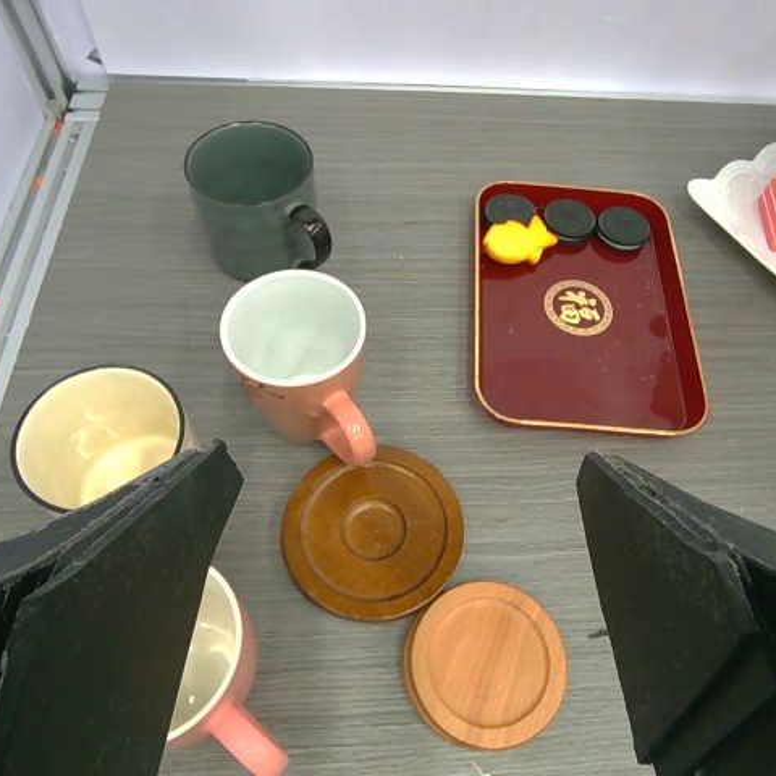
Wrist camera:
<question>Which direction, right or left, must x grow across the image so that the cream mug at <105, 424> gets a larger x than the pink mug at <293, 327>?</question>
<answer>left</answer>
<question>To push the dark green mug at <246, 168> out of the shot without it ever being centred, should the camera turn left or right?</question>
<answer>right</answer>
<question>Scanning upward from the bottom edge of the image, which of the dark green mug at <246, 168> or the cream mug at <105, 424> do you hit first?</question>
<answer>the cream mug</answer>
